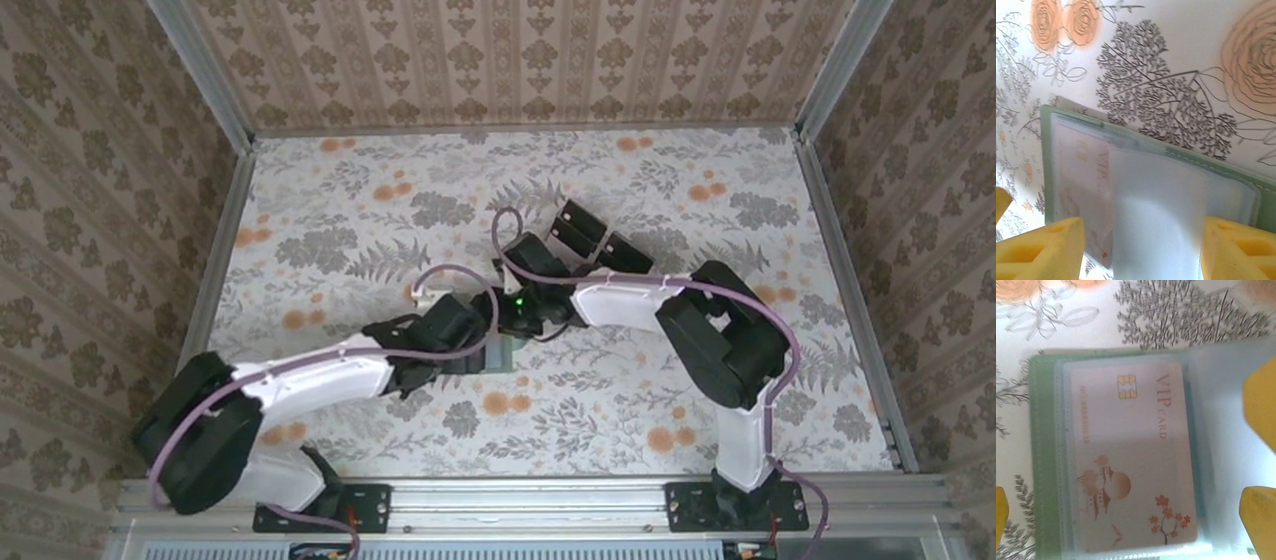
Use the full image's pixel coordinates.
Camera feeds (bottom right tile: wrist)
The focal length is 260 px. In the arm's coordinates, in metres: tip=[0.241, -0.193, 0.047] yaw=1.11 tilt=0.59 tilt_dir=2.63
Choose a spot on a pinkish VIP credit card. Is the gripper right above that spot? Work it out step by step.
Pinkish VIP credit card: pixel (1132, 455)
Where the gripper would land: (1130, 484)
Offset right in the image ≈ 0.001 m
Offset up in the image ≈ 0.014 m
Image right, in the arm's axes = (cos(yaw), sin(yaw)) = (cos(1.11), sin(1.11)) = (0.445, 0.896)
Image up, in the arm's axes = (-sin(yaw), cos(yaw)) = (-0.896, 0.445)
Move = offset right × image right + offset up × image up = 0.001 × (0.445, 0.896) + 0.014 × (-0.896, 0.445) = (-0.012, 0.007) m
Target = tip + move = (0.241, -0.193) + (-0.012, 0.007) = (0.229, -0.186) m
Distance to move = √((-0.012)² + 0.007²) = 0.014 m
Lined up (within 0.02 m)? 0.014 < 0.02, so yes
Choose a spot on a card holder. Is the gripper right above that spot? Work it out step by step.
Card holder: pixel (1042, 461)
Where the gripper would land: (1130, 484)
Offset right in the image ≈ -0.044 m
Offset up in the image ≈ 0.010 m
Image right, in the arm's axes = (cos(yaw), sin(yaw)) = (cos(1.11), sin(1.11)) = (0.445, 0.896)
Image up, in the arm's axes = (-sin(yaw), cos(yaw)) = (-0.896, 0.445)
Move = offset right × image right + offset up × image up = -0.044 × (0.445, 0.896) + 0.010 × (-0.896, 0.445) = (-0.029, -0.035) m
Target = tip + move = (0.241, -0.193) + (-0.029, -0.035) = (0.212, -0.228) m
Distance to move = √((-0.029)² + (-0.035)²) = 0.045 m
Lined up (within 0.02 m)? 0.045 ≥ 0.02, so no
